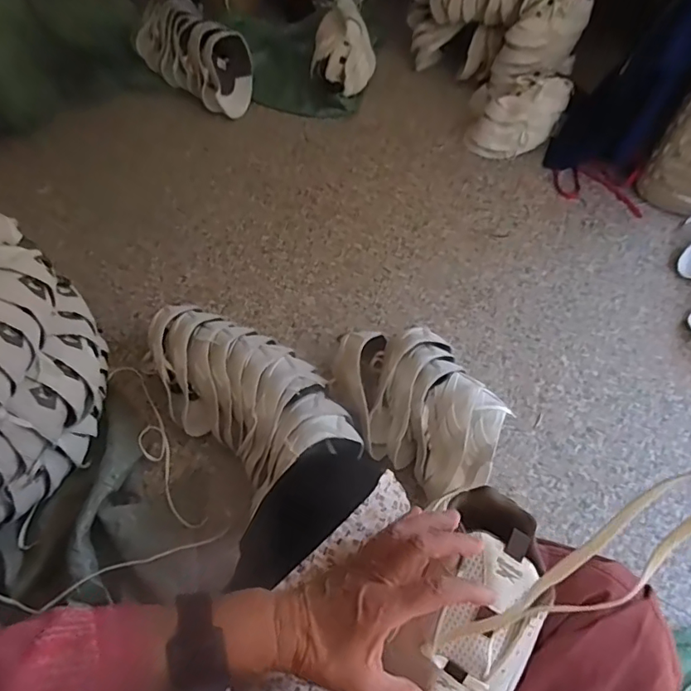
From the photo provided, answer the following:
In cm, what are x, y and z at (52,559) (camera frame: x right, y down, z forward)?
(-46.7, 34.2, 76.7)

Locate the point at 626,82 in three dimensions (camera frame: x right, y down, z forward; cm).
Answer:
(71.9, -67.0, 133.1)

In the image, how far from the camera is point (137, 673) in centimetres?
29.7

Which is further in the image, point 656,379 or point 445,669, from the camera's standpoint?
point 656,379

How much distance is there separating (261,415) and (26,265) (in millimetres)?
404

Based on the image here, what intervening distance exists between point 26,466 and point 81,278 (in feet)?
1.706

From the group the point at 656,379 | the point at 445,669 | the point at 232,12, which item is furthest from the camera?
the point at 232,12

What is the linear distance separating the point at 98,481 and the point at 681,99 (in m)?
1.433

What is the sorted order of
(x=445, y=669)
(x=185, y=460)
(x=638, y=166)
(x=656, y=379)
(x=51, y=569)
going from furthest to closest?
1. (x=638, y=166)
2. (x=656, y=379)
3. (x=185, y=460)
4. (x=51, y=569)
5. (x=445, y=669)

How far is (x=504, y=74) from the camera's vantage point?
1.427m

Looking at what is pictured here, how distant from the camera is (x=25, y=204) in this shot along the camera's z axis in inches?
50.15

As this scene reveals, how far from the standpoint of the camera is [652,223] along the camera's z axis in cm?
127.4

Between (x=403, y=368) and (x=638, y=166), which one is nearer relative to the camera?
(x=403, y=368)

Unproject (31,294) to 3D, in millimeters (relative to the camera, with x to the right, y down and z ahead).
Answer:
(-430, -69, 674)

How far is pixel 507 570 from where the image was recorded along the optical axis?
1.267 ft

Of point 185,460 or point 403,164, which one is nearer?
point 185,460

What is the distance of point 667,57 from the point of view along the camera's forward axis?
1.155 m

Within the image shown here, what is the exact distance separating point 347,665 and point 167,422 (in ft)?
2.274

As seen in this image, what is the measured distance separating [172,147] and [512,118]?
0.923m

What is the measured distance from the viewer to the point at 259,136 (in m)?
1.434

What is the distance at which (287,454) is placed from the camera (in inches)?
30.41

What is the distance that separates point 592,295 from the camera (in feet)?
3.717

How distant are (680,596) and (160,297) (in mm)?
1118
